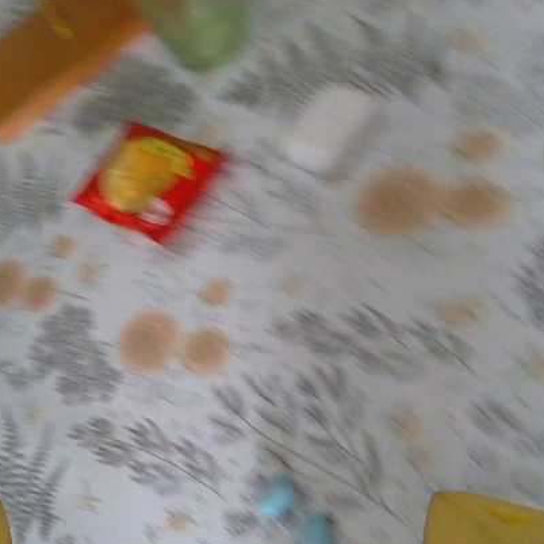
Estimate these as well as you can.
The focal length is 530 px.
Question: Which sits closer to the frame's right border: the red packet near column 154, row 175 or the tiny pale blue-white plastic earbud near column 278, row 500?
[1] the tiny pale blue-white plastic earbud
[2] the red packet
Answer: 1

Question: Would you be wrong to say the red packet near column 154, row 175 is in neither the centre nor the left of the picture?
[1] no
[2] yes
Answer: 2

